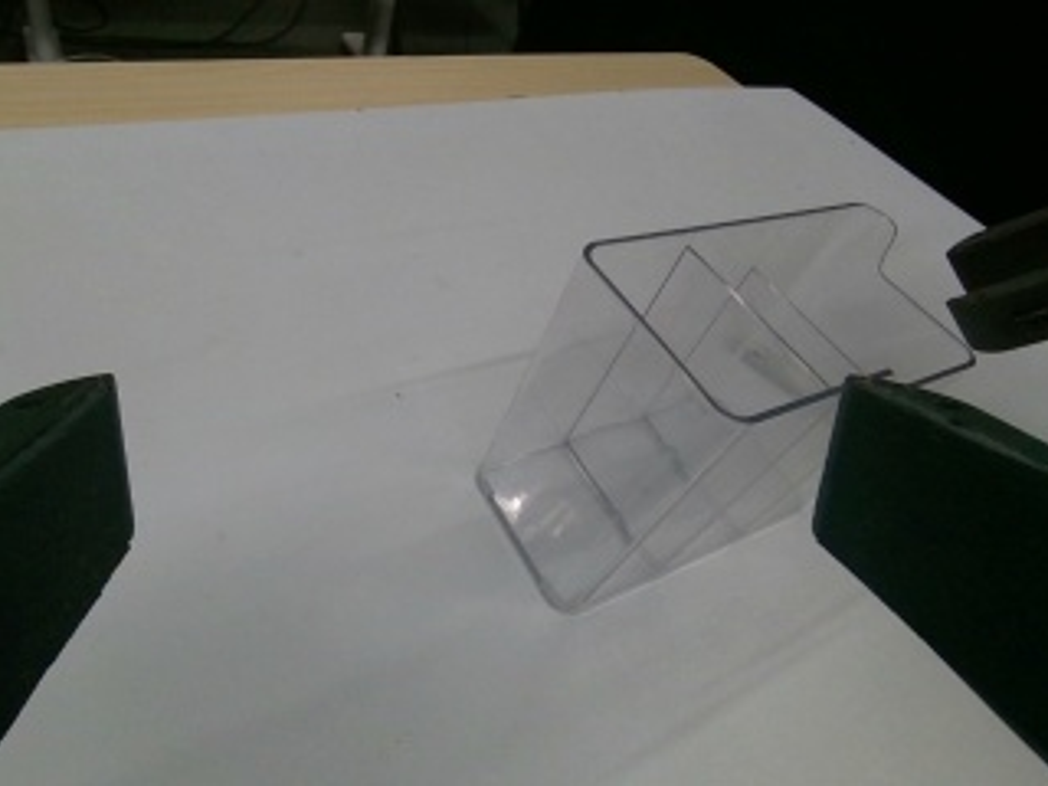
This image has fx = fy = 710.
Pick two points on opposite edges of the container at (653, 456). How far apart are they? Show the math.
Actual size ≈ 15.0 cm
Opposite edges: (488, 501), (878, 267)
Apparent size = √((878 - 488)² + (501 - 267)²) = 455 px
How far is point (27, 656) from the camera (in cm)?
7.1
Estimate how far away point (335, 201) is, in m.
0.34
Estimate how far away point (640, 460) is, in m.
0.18
